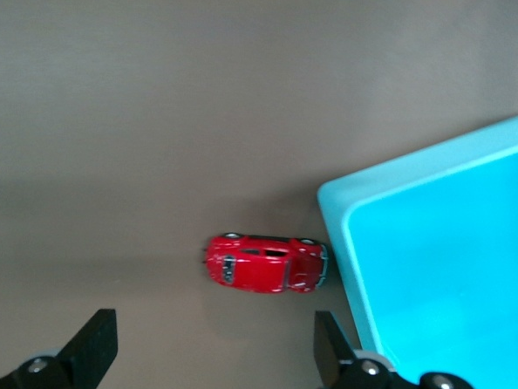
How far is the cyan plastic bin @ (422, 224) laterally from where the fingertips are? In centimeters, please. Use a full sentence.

The sideways correction needed to align the end effector with the cyan plastic bin @ (422, 224) is 18 cm right.

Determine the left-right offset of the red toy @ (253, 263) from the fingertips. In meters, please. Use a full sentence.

With respect to the gripper tips, the lateral displacement of the red toy @ (253, 263) is 0.02 m right.

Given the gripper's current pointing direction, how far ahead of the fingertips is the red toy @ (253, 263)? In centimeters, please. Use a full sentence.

The approach-axis offset between the TCP and the red toy @ (253, 263) is 12 cm.

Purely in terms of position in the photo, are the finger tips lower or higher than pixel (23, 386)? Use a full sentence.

The finger tips are higher in the photo.

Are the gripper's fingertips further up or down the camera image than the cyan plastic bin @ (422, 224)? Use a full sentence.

In the camera image, the gripper's fingertips appear further down.

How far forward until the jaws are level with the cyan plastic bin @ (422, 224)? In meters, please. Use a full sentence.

The approach depth from the fingertips to the cyan plastic bin @ (422, 224) is about 0.16 m.

